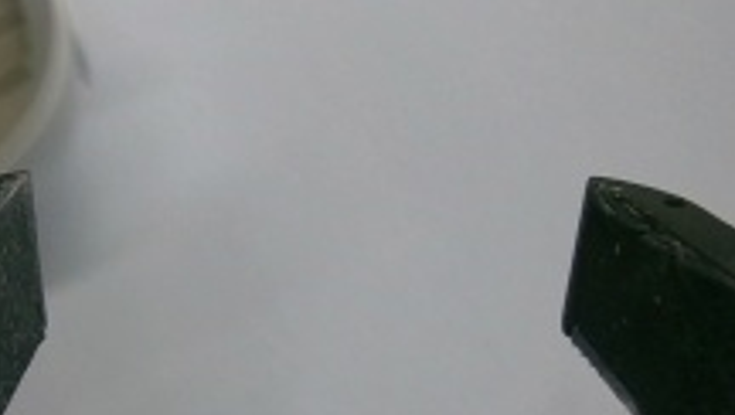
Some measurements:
How far does the point at column 501, row 219 lie from the point of view of this shot?
a: 253 millimetres b: 119 millimetres
a
Let me know the depth of the point at column 614, row 409.
a: 231 millimetres b: 90 millimetres c: 144 millimetres d: 56 millimetres
a
The point at column 280, row 56 is how far from the point at column 76, row 233?
a: 46 millimetres b: 10 millimetres c: 21 millimetres d: 97 millimetres
d
The point at column 76, row 233 is how far from the camera?
a: 43 millimetres b: 200 millimetres c: 20 millimetres d: 93 millimetres
b
Are the camera and the point at column 280, row 56 separated by more than 200 millimetres?
a: Yes b: No
a
Measure how far the point at column 614, row 409 and the point at column 501, row 219 are from each other.
a: 68 millimetres b: 114 millimetres
a
Is distance camera to the point at column 692, row 318 smaller than 41 millimetres?
a: Yes b: No
b
